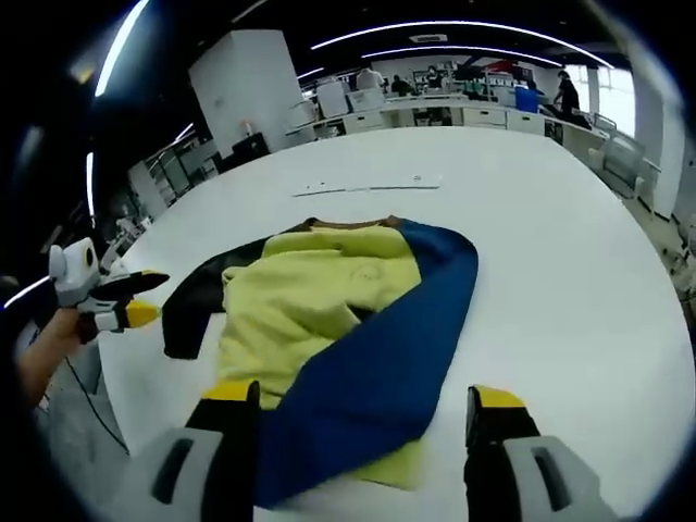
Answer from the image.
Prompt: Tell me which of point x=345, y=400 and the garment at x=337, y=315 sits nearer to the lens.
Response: Point x=345, y=400

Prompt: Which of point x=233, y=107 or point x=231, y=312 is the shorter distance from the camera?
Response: Point x=231, y=312

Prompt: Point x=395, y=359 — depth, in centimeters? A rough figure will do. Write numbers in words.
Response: Fourteen centimetres

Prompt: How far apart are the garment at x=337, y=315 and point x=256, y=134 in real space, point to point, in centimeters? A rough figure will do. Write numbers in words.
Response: Two hundred sixty-four centimetres

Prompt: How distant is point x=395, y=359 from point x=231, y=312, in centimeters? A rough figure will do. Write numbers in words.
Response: Thirteen centimetres

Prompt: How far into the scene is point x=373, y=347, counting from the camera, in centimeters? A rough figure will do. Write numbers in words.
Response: Fifteen centimetres

